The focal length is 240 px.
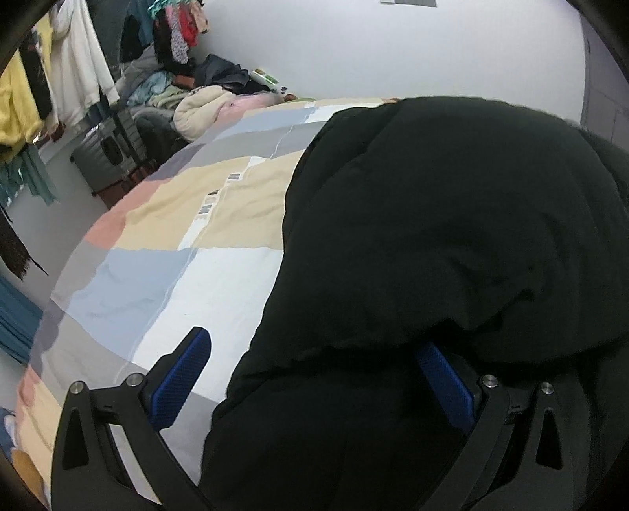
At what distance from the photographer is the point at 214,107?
45.03 inches

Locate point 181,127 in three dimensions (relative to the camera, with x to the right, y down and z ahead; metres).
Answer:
(-0.804, -0.812, 1.163)

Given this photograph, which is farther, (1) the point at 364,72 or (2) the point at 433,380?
(1) the point at 364,72

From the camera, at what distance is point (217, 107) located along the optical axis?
114.8cm

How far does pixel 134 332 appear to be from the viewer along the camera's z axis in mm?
202

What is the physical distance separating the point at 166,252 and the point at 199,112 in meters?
1.315

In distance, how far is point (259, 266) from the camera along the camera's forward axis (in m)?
0.239

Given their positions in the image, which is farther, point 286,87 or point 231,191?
point 286,87

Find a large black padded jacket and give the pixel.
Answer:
[452,236]

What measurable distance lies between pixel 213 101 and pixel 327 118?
1.101 meters

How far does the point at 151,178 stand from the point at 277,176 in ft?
1.364

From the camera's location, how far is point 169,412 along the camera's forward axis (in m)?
0.060

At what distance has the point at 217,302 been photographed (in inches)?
8.48

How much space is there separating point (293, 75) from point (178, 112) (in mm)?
780

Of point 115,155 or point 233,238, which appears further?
point 115,155

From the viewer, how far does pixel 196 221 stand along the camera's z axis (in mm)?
311

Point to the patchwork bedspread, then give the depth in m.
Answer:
(165,252), 0.283 m

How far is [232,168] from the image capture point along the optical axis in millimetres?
394

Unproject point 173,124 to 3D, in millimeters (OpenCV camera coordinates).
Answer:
(-876, -852, 1171)
